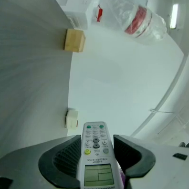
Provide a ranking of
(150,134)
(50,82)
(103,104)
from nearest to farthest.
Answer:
(50,82) < (103,104) < (150,134)

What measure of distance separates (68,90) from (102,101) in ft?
1.32

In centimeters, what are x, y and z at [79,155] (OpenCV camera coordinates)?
(-1.9, 7.9, 7.3)

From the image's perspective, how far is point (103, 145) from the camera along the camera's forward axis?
0.273 ft

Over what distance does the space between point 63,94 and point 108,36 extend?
23.18 inches

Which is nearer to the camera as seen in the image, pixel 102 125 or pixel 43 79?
pixel 102 125

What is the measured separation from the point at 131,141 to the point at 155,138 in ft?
9.12

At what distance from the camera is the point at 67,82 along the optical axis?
2.001 feet

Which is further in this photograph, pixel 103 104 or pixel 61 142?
pixel 103 104

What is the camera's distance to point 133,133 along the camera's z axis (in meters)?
1.33

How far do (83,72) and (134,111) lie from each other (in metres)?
0.89

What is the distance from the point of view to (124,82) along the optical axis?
2.387 ft

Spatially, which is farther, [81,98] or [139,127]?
[139,127]

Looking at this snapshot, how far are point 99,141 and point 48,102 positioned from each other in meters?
0.29

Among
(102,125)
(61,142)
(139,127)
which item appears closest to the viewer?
(61,142)

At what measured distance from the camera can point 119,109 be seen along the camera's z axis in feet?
3.02

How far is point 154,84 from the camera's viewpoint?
0.76m

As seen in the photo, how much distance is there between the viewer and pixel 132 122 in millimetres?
1107

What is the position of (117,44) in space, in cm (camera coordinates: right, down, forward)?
(19.4, -43.4, 53.7)

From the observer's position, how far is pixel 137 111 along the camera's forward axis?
0.98 meters

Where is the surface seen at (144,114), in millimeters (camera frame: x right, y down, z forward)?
(853, 324, 1035)

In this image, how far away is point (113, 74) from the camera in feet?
2.23

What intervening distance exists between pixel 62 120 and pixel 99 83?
49.8cm
